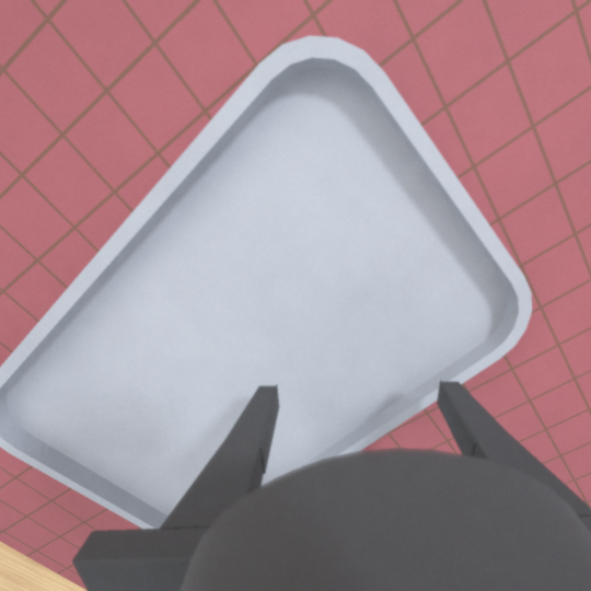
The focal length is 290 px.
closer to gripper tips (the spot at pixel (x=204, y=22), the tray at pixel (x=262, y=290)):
the tray
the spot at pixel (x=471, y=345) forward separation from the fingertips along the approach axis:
0.7 in
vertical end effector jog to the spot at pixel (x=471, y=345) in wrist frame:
0.4 in up
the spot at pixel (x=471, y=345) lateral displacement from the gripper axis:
1.9 in to the right
